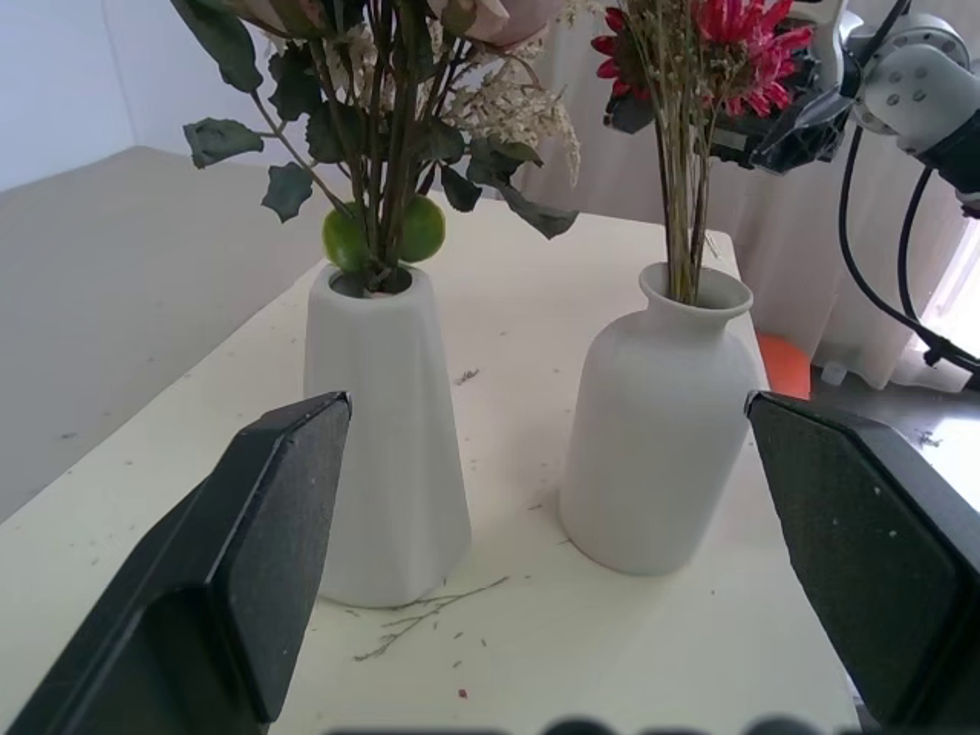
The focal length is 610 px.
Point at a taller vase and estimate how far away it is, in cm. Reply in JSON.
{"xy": [659, 435], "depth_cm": 25.0}
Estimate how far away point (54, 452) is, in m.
0.34
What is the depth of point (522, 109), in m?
0.22
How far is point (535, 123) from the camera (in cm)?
21.9
